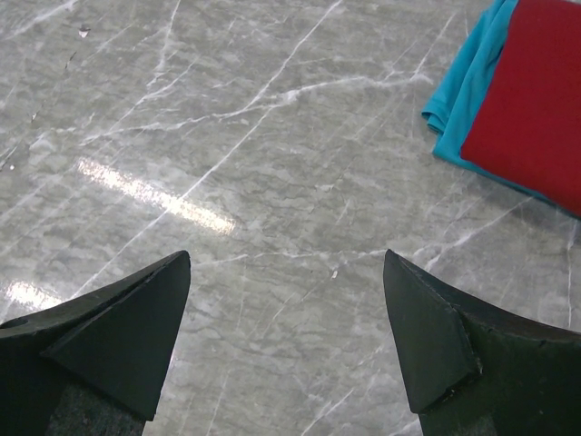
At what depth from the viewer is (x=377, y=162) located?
0.355 metres

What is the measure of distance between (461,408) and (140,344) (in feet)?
0.282

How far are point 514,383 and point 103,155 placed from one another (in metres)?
0.379

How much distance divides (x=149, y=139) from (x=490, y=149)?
0.315m

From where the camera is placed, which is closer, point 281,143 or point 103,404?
point 103,404

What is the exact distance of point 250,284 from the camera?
12.85 inches

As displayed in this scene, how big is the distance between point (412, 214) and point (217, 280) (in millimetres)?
195

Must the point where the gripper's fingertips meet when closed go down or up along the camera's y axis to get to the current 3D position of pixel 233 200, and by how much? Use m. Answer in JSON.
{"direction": "up", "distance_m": 0.034}

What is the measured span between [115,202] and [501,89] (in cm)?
36.5

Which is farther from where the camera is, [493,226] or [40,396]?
[493,226]

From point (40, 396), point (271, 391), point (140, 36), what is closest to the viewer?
point (40, 396)

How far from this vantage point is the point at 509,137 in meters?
0.293

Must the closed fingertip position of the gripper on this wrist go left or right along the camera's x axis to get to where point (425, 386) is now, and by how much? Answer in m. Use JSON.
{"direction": "right", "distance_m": 0.041}

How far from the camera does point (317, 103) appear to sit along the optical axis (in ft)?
1.204

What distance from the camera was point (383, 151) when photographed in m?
0.357

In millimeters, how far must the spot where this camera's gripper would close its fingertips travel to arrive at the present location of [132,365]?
69

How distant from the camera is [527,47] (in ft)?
1.037

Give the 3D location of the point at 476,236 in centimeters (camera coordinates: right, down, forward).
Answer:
(17.1, 2.0, 34.1)

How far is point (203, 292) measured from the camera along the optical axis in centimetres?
32.4

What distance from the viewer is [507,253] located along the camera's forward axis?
33.8 centimetres

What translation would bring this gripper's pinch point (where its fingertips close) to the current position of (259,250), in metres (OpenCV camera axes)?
(-0.031, 0.013, 0.184)

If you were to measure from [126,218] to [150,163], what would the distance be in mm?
57

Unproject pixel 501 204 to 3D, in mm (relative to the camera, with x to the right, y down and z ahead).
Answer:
(201, -11, 349)

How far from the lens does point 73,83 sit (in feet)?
1.198

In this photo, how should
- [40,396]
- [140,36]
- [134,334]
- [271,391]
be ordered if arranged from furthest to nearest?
[140,36] → [271,391] → [134,334] → [40,396]

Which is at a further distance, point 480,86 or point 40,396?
point 480,86

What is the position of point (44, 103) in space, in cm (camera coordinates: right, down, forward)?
(-25.9, -11.5, 36.0)
